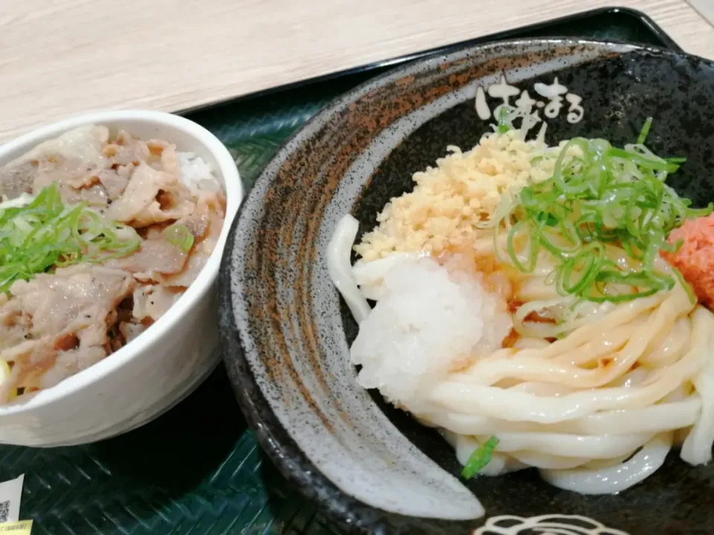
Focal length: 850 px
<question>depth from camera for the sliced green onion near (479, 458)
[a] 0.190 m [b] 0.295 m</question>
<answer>b</answer>
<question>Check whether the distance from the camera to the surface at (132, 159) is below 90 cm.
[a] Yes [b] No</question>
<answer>a</answer>
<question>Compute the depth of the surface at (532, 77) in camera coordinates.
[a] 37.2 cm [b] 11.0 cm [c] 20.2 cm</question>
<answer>a</answer>
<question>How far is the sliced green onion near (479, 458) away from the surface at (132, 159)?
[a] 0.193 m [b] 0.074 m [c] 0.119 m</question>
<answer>a</answer>
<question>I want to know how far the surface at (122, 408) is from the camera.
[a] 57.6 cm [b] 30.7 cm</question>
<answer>b</answer>
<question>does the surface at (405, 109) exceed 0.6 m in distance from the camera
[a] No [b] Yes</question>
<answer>a</answer>
